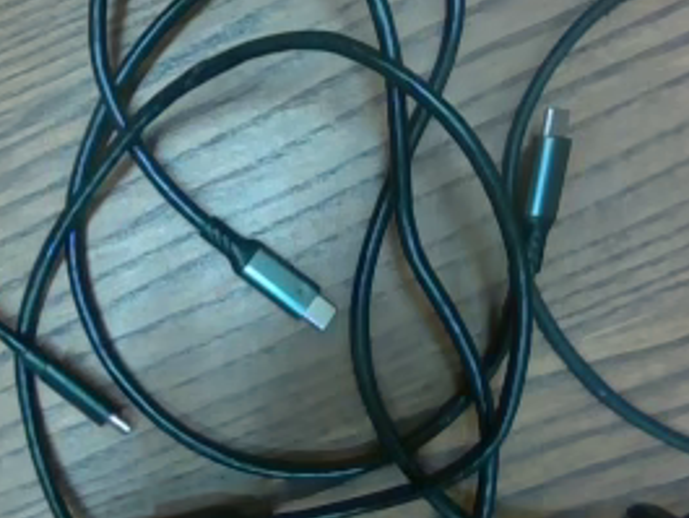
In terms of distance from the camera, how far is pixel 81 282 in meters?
0.23

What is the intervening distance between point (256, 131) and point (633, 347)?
118 mm

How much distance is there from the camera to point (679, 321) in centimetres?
24.4

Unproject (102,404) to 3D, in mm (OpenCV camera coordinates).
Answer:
(-68, 41, 230)

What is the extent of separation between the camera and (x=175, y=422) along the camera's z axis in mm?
233

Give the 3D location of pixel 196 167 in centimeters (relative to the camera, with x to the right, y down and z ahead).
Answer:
(-4.3, -2.6, 23.8)

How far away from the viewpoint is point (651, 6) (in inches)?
9.67

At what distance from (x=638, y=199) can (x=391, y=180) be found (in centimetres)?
6.7

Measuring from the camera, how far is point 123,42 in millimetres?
237

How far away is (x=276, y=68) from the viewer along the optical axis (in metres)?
0.24

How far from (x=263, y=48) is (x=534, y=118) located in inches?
3.04

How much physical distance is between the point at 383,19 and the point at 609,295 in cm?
9.6

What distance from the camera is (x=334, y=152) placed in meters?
0.24

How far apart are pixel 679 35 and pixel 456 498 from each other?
14.0 centimetres

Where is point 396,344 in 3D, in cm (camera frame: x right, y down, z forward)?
(1.3, 2.4, 24.0)

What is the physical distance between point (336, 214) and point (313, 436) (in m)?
0.06

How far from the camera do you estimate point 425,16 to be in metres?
0.24

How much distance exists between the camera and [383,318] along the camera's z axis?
0.787 ft
